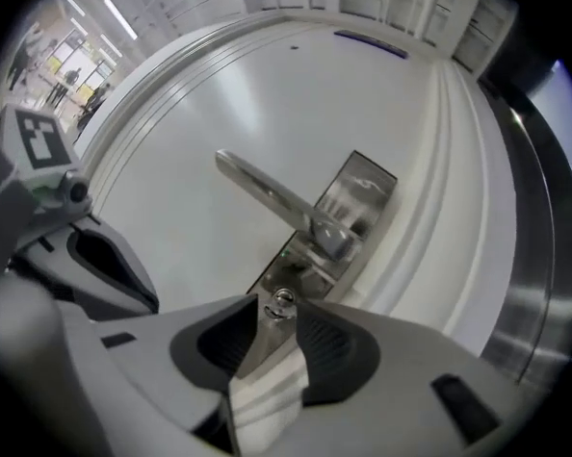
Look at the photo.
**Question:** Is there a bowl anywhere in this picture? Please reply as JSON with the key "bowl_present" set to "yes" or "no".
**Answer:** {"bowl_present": "no"}

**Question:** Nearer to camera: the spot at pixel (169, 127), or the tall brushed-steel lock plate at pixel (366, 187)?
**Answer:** tall brushed-steel lock plate at pixel (366, 187)

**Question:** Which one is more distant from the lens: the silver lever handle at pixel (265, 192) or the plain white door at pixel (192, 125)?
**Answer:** plain white door

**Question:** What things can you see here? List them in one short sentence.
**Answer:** I can see a white door with a lever handle on a metal plate, grey gripper parts with black tips, and a bright, cluttered room in the background.

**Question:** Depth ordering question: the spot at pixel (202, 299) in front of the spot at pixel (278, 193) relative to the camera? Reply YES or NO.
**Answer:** NO

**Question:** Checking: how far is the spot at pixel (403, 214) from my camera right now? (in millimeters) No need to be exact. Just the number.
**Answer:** 137

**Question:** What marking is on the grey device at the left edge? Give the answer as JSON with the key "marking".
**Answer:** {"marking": "a square black-and-white blocky marker"}

